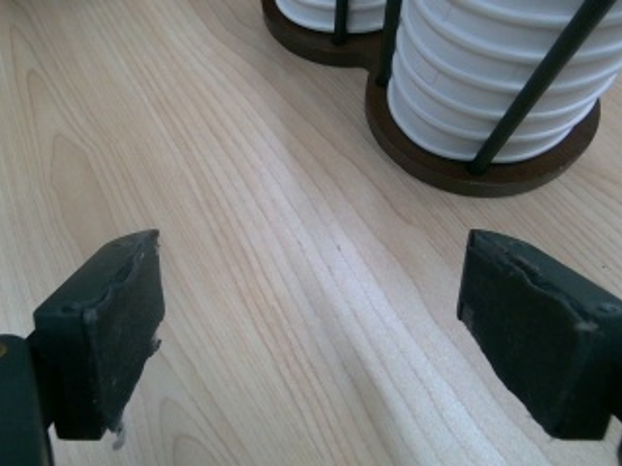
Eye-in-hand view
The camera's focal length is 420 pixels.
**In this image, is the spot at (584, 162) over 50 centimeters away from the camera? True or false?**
False

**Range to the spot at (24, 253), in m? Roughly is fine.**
About 0.19 meters

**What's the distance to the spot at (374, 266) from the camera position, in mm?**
About 187 millimeters

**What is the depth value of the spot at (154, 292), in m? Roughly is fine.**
About 0.09 meters

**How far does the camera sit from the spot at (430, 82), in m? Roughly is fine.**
About 0.17 meters

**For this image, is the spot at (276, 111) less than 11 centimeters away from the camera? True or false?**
False

